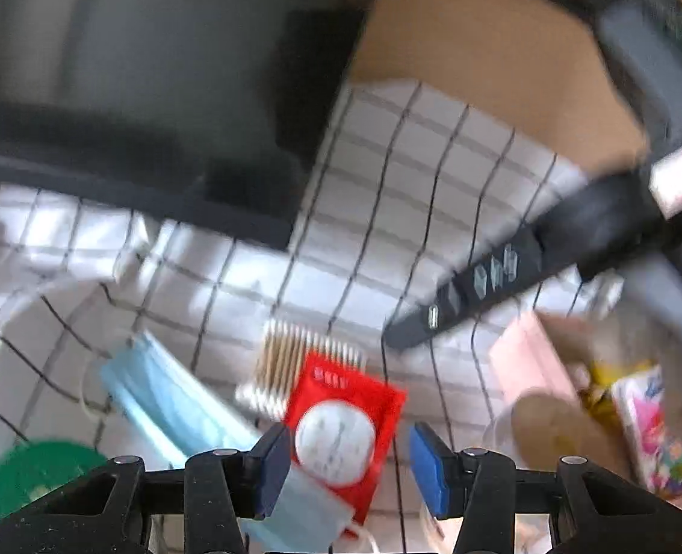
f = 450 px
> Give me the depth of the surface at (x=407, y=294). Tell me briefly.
Estimated at 36.5 cm.
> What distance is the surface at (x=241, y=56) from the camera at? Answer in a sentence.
It's about 20.6 cm away.
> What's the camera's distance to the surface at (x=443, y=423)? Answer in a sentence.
Its depth is about 32.2 cm.
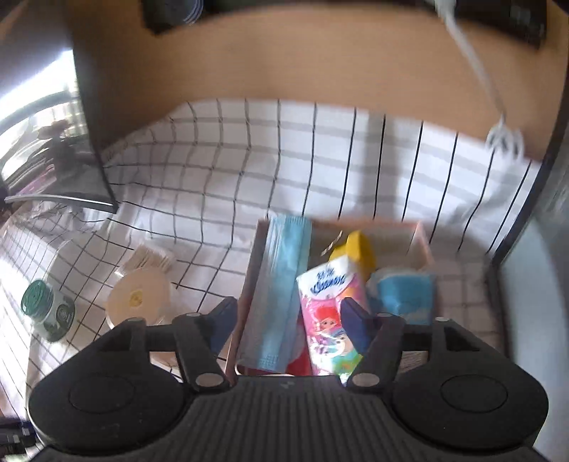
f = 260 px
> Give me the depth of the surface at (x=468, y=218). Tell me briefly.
Estimated at 29.3 cm.
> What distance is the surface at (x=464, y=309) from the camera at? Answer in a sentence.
It's about 27.3 cm away.
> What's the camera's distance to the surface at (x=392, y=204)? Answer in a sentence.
Its depth is about 33.8 cm.
